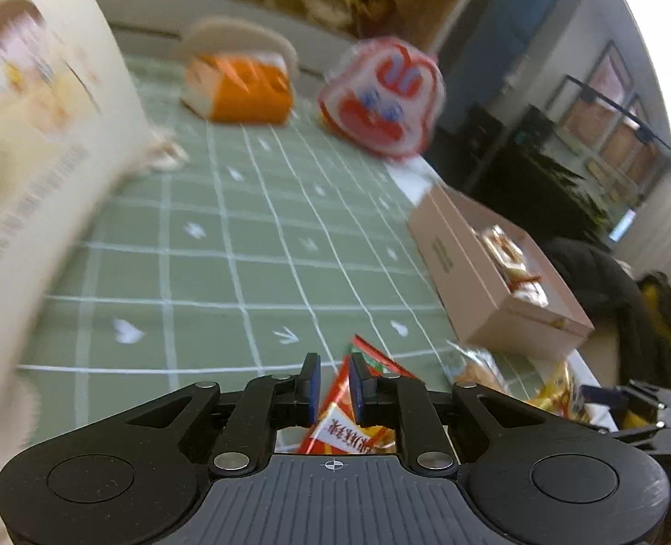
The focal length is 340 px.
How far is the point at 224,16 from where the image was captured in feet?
3.065

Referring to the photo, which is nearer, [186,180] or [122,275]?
[122,275]

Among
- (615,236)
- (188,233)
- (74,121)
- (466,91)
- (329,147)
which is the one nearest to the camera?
(74,121)

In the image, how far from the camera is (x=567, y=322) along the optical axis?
0.305 m

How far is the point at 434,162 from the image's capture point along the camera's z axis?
7.714 ft

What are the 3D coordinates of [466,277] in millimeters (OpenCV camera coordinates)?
(123, 5, 309)

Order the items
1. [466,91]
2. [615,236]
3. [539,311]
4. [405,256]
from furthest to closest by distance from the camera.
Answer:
[466,91] > [615,236] > [405,256] > [539,311]

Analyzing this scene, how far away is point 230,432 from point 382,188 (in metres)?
0.456

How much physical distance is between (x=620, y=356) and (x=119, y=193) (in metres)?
0.870

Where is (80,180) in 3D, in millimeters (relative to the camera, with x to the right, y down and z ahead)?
(-161, -59, 169)

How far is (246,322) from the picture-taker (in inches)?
8.20

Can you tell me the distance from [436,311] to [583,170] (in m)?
2.289

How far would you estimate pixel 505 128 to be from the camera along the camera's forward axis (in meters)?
2.037

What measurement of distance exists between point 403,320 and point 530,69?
2.456 meters

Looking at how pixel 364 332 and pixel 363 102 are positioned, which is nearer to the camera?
pixel 364 332

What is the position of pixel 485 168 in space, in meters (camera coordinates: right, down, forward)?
(1.057, -0.736, 2.192)

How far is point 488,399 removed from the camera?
0.082 metres

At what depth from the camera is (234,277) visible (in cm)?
23.1

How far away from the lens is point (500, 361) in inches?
11.79

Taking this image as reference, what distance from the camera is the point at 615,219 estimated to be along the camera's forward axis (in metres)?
1.675

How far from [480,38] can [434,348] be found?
3135 mm

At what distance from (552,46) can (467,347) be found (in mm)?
2487
